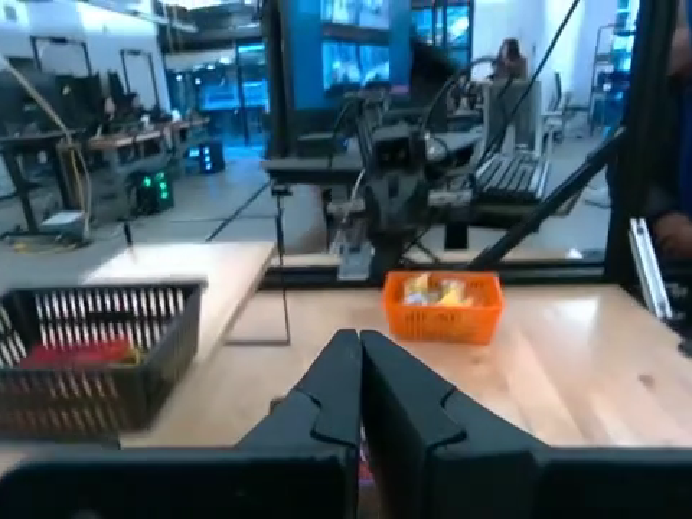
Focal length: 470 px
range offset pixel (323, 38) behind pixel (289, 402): 112.2 centimeters
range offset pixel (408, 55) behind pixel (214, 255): 99.4 centimeters
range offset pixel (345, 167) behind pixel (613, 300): 45.8 centimeters
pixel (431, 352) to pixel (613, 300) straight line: 30.7 centimeters
